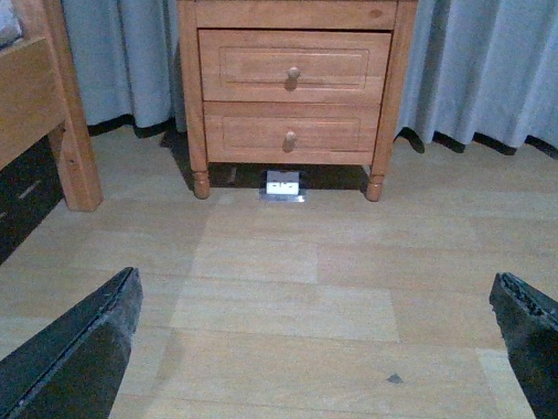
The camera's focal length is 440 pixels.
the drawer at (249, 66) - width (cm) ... 14
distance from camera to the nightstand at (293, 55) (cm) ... 89
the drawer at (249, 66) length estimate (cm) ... 38
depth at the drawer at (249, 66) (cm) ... 90
